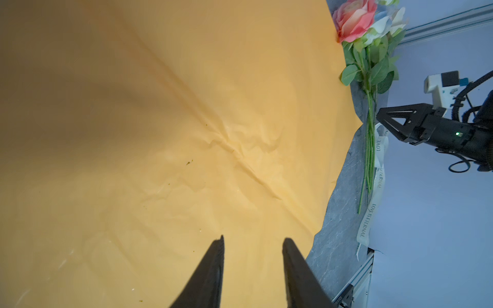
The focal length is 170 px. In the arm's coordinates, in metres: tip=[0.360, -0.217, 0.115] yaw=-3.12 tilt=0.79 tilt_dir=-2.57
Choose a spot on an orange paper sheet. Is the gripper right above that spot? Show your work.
Orange paper sheet: at (180, 123)
Going straight down, the gripper lands at: (182, 202)
Error right in the picture ≈ -0.001 m
Error up in the picture ≈ 0.069 m
Picture right, in the arm's axes = (cos(yaw), sin(yaw)) = (cos(-3.12), sin(-3.12)) = (-1.000, -0.022)
Picture up, in the arm's axes = (-sin(yaw), cos(yaw)) = (0.022, -1.000)
Move = error right × picture right + error up × picture up = -0.001 × (-1.000, -0.022) + 0.069 × (0.022, -1.000) = (0.003, -0.069) m
Target = tip + move = (0.360, -0.217) + (0.003, -0.069) = (0.363, -0.286) m
Length of the move = √(0.003² + (-0.069)²) = 0.069 m
Lined up (within 0.02 m)? 0.069 ≥ 0.02, so no
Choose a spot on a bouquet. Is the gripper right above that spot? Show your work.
Bouquet: at (370, 23)
Going straight down, the gripper lands at: (182, 202)
Error right in the picture ≈ 0.288 m
Error up in the picture ≈ 0.228 m
Picture right, in the arm's axes = (cos(yaw), sin(yaw)) = (cos(-3.12), sin(-3.12)) = (-1.000, -0.022)
Picture up, in the arm's axes = (-sin(yaw), cos(yaw)) = (0.022, -1.000)
Move = error right × picture right + error up × picture up = 0.288 × (-1.000, -0.022) + 0.228 × (0.022, -1.000) = (-0.283, -0.234) m
Target = tip + move = (0.360, -0.217) + (-0.283, -0.234) = (0.077, -0.451) m
Length of the move = √((-0.283)² + (-0.234)²) = 0.367 m
Lined up (within 0.02 m)? 0.367 ≥ 0.02, so no
